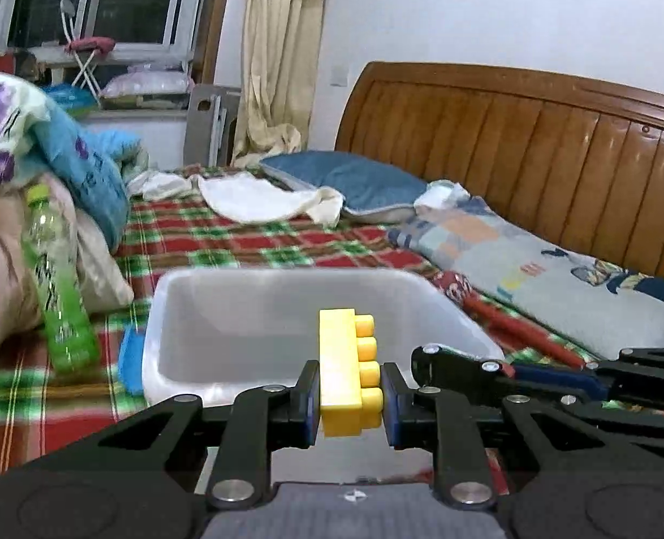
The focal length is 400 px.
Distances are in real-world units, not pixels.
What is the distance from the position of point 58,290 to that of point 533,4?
4.749ft

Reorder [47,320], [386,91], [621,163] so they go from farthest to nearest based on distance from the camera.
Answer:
[386,91]
[621,163]
[47,320]

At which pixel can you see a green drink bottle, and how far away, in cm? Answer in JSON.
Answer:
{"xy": [56, 291], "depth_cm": 36.2}

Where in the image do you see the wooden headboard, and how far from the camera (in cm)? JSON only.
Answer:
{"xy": [594, 167], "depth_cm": 86.1}

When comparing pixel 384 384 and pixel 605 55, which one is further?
pixel 605 55

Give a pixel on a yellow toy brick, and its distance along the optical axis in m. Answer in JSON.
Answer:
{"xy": [349, 372], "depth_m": 0.139}

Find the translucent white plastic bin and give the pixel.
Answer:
(222, 377)

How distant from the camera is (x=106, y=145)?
1047mm

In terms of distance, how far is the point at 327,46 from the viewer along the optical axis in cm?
198.9

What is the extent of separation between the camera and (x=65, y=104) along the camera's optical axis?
4.933 ft

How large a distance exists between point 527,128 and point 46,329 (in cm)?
121.0

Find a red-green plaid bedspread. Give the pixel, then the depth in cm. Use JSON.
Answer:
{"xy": [27, 410], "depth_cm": 30.8}

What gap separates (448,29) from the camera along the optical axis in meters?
1.31

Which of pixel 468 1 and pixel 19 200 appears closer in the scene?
pixel 19 200

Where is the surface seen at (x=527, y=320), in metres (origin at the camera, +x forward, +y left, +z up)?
(0.663, -0.353, -0.092)

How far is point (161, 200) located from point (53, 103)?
26.66 inches

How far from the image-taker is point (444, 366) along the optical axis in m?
0.20

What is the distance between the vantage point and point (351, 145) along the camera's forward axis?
5.576 feet

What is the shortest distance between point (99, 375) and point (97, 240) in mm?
214

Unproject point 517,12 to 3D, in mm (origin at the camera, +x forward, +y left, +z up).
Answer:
(1043, -612, 874)

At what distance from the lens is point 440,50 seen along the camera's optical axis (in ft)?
4.45

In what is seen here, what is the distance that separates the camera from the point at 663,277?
0.71 m
